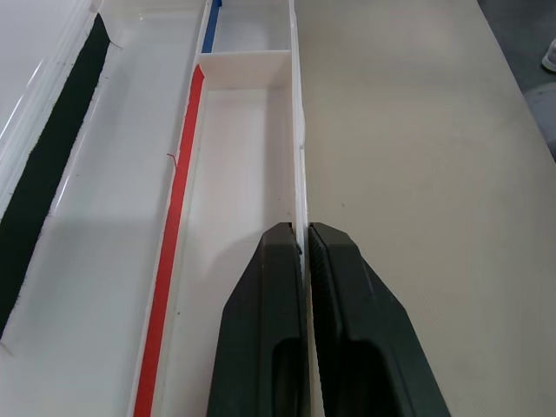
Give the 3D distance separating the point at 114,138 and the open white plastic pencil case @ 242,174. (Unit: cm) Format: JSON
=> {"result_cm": 5.1}
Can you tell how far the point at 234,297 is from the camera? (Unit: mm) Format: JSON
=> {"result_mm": 67}
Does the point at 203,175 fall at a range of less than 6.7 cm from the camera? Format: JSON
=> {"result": false}
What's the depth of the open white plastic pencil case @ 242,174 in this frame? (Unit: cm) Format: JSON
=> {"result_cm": 12.3}
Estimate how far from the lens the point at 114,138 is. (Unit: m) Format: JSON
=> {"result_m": 0.128}
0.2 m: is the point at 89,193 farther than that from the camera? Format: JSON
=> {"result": false}
